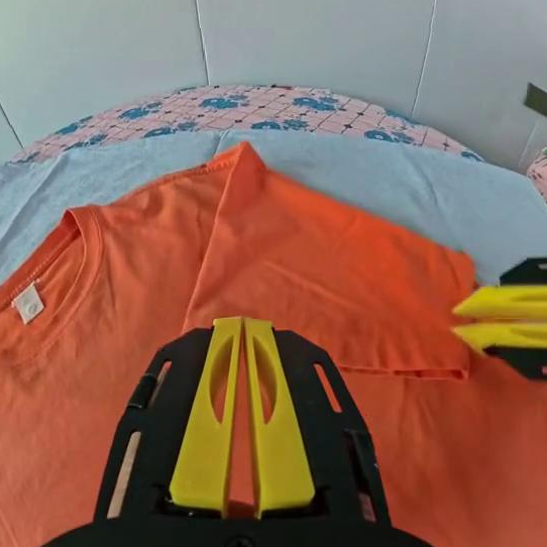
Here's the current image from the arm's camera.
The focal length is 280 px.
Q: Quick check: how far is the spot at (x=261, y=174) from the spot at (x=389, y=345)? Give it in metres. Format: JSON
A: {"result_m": 0.250}
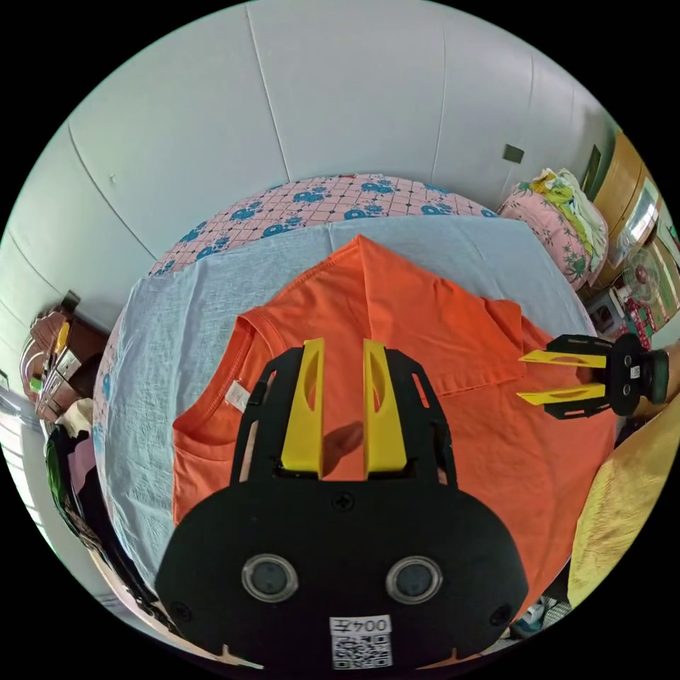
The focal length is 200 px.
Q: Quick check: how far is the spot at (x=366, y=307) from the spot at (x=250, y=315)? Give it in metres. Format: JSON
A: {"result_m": 0.185}
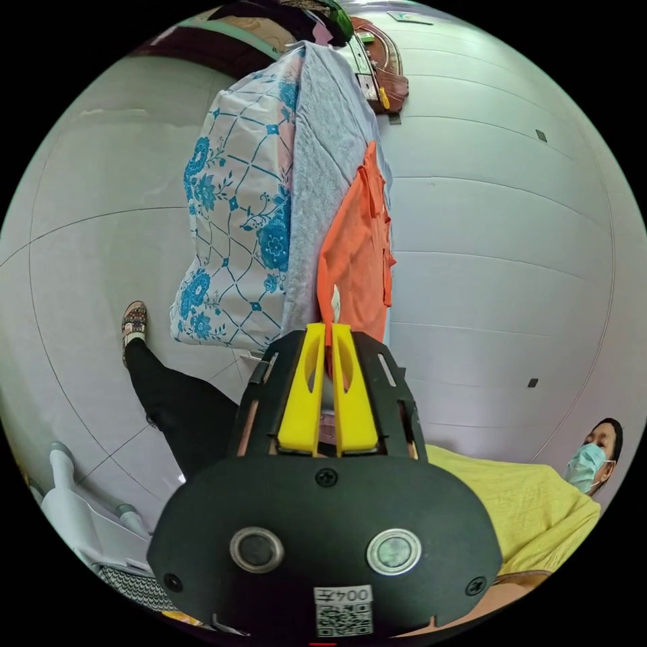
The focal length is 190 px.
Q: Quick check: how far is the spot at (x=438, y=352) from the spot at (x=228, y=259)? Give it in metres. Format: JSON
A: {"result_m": 1.746}
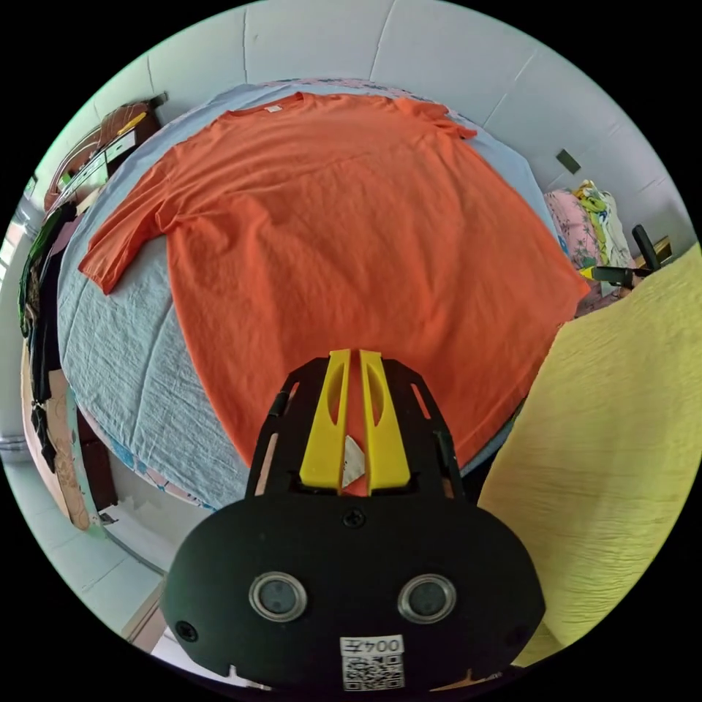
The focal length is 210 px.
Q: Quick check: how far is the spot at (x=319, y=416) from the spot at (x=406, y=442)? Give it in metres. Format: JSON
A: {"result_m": 0.035}
